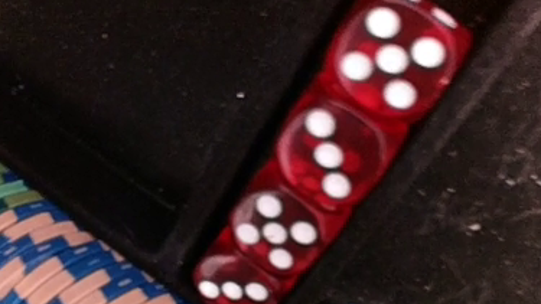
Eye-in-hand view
the red die at <397, 54> physical width: 0.016 m
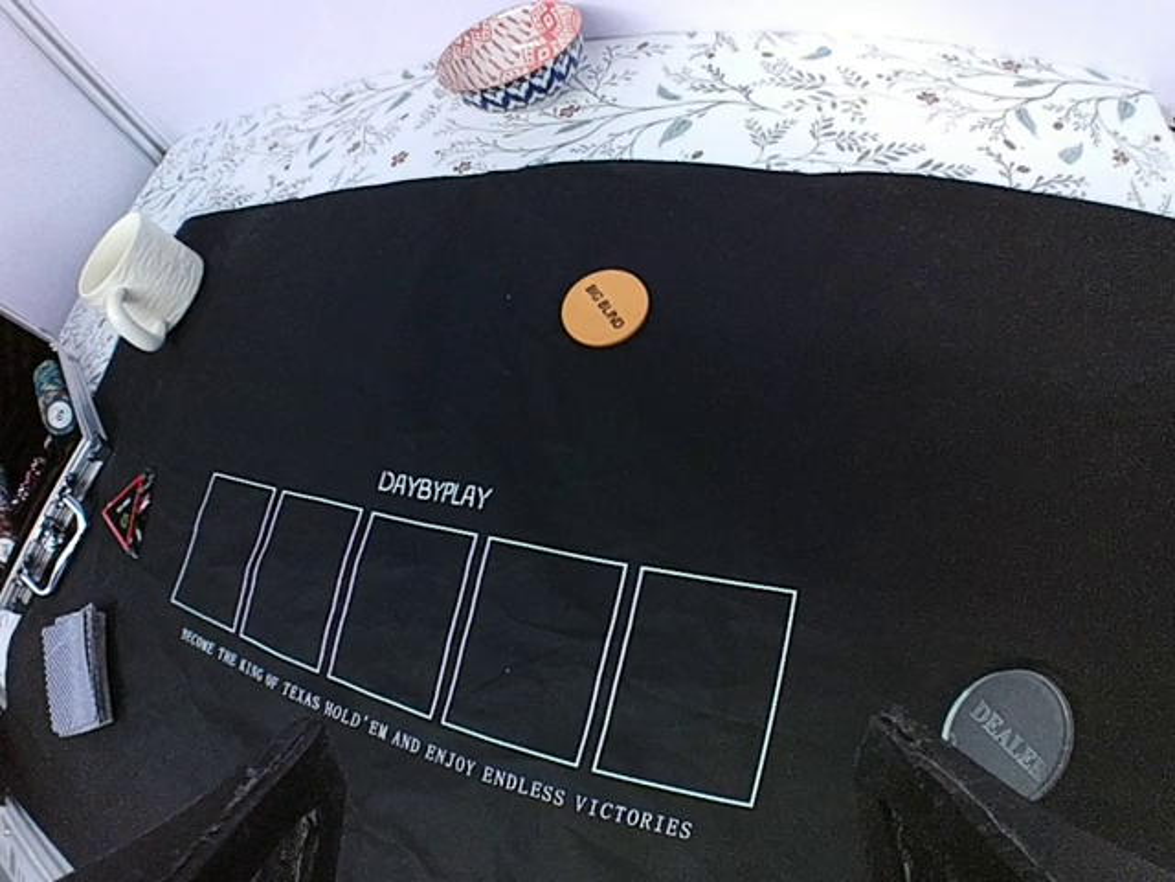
the orange BIG BLIND button physical width: 0.049 m
